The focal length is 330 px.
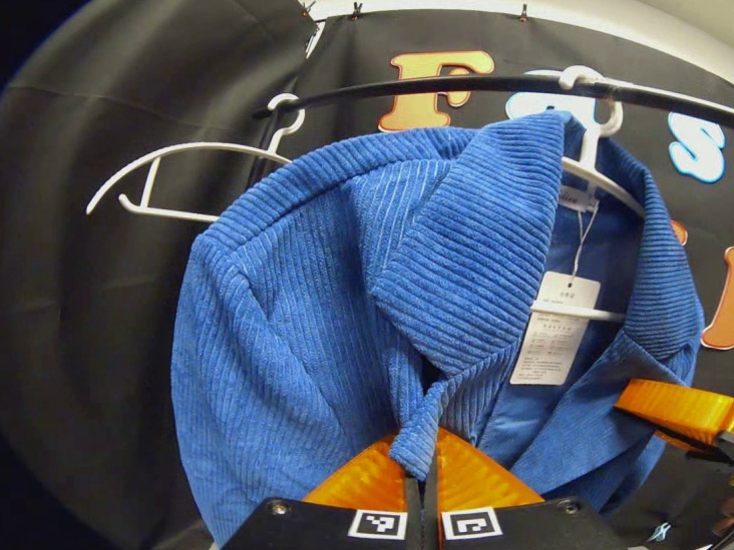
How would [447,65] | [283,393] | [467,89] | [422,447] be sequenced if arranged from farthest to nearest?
[447,65]
[467,89]
[283,393]
[422,447]

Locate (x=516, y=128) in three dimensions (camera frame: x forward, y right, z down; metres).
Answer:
(0.121, 0.066, -0.078)

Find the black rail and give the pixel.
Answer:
(688, 107)

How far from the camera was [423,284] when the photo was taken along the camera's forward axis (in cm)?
10.9

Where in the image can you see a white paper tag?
[554, 329]

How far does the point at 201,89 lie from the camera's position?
0.532 meters

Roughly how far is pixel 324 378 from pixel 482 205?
0.344 ft

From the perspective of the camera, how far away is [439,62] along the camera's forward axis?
640 millimetres

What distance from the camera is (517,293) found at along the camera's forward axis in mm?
104

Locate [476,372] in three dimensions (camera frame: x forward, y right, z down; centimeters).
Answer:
(10.9, 3.9, 4.1)

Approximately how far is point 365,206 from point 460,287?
0.050 meters

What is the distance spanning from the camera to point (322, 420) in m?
0.131

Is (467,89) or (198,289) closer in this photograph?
(198,289)

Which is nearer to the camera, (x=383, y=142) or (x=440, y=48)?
(x=383, y=142)

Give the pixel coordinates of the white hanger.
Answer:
(599, 181)

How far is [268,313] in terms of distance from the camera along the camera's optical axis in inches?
5.27

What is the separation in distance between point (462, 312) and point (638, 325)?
10.3cm

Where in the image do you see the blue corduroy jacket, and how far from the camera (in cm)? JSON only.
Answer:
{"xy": [348, 307], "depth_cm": 13.4}

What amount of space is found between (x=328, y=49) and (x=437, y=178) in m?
1.013

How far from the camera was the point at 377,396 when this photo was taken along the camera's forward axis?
5.14 inches

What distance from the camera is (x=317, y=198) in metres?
0.133
